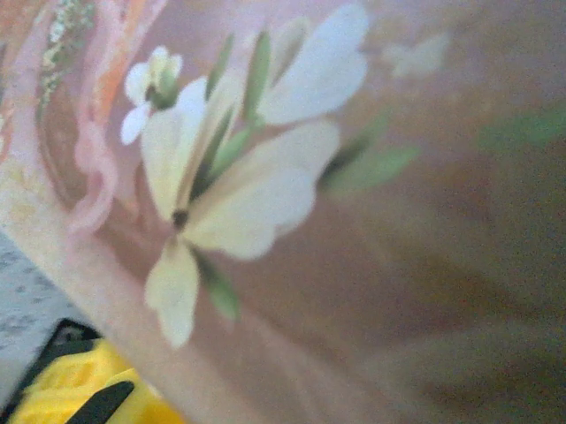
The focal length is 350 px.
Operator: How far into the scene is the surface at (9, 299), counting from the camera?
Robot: Approx. 56.9 cm.
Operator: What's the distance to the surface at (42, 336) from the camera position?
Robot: Approx. 60.8 cm.
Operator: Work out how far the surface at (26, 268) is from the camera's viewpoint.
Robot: Approx. 58.4 cm.
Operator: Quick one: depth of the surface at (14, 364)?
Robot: Approx. 58.2 cm.
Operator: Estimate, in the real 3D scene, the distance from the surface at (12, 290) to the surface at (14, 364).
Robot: Approx. 12.9 cm.
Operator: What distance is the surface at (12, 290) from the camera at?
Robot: Approx. 57.2 cm.
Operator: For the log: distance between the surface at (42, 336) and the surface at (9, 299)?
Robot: Approx. 9.1 cm.
